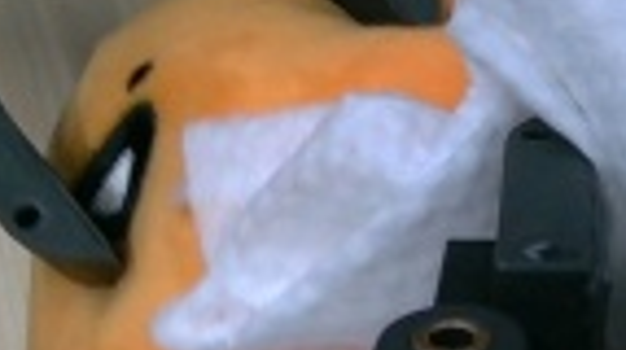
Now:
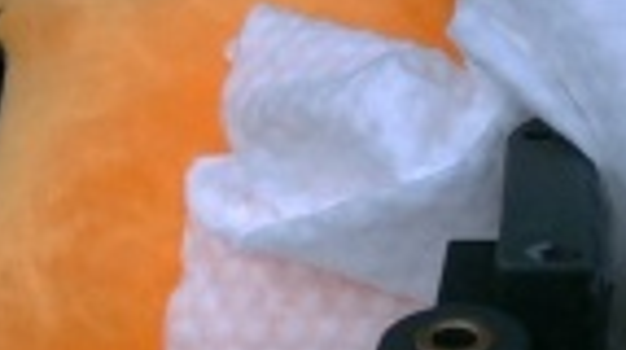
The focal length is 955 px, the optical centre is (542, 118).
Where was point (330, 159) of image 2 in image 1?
hidden
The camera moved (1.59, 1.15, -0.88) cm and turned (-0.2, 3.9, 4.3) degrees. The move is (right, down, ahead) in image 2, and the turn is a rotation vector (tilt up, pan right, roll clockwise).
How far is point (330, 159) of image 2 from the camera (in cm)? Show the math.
In image 1: hidden, so can't triangulate
Depth by eye ≈ 9.7 cm
